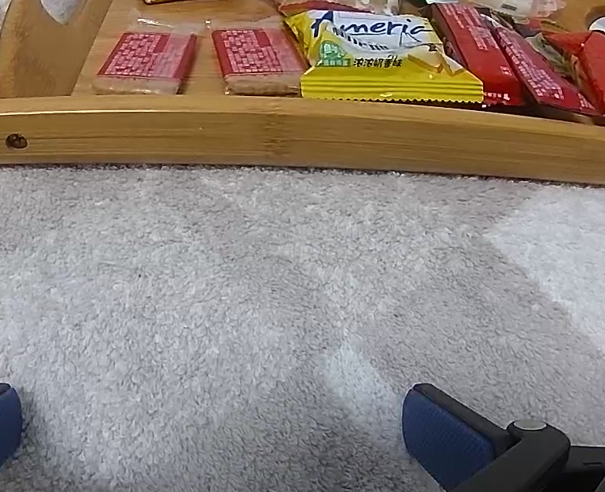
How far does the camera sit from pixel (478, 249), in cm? 20.2cm.
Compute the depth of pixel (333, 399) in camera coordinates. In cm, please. 15.8cm.
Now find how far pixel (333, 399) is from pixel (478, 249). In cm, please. 8.0cm.
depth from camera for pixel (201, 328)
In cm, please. 16.6cm.
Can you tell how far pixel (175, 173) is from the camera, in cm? 20.9cm.
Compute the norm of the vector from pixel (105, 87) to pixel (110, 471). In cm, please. 15.0cm.
